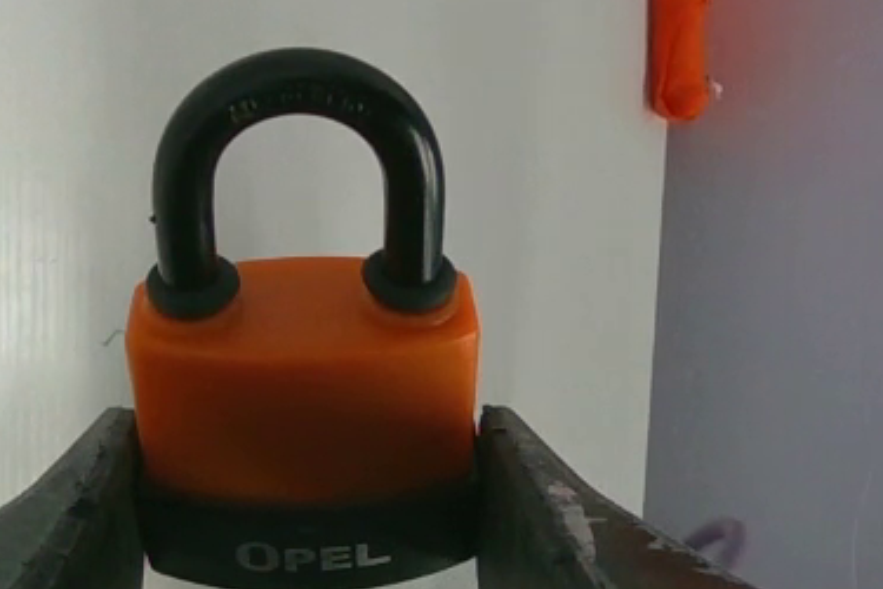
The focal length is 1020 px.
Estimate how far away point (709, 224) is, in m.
0.817
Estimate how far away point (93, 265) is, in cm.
35.3
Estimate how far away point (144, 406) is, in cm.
12.2
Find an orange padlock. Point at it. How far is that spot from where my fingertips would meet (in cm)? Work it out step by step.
Where the fingertips would meet: at (315, 425), depth ≈ 14.9 cm
Orange padlock: at (304, 378), depth ≈ 11.9 cm
Forward = object depth - fingertip depth = 11.9 - 14.9 = -3.0 cm
Right of the fingertips ≈ -0.1 cm
Down from the fingertips ≈ -0.9 cm
Straight-line distance = √(forward² + right² + down²) = √((-3.0)² + (-0.1)² + (-0.9)²) = 3.1 cm
